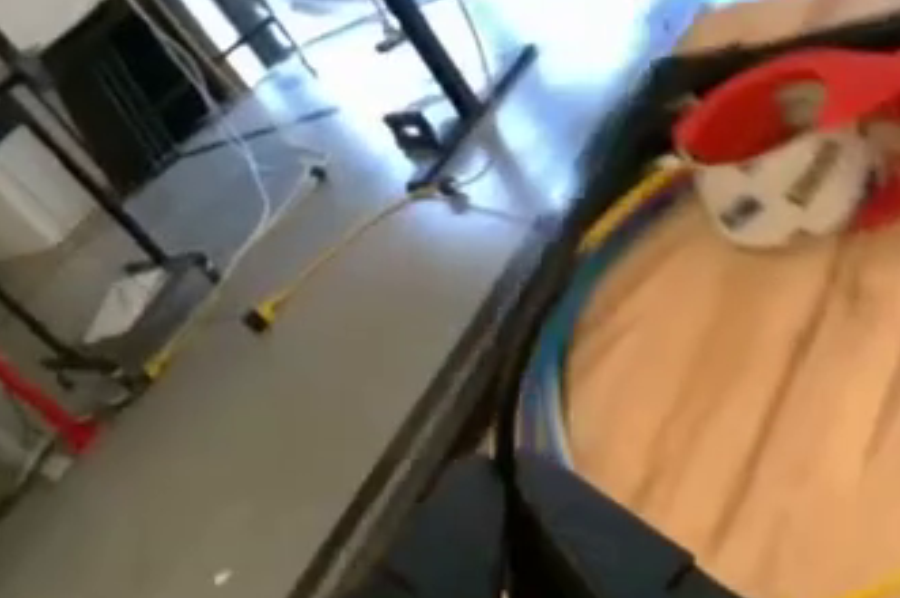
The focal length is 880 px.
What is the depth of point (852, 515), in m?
0.31
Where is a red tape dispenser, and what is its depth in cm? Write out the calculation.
Pixel: (836, 137)
Opposite edges: (811, 50), (857, 229)
Size in pixels = √((857 − 811)² + (229 − 50)²) = 185 px
Real size ≈ 8.9 cm
Depth = focal length × real size / size in pixels = 880 × 8.9 / 185 = 42.3 cm
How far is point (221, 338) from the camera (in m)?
3.00
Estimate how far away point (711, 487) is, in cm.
35.3
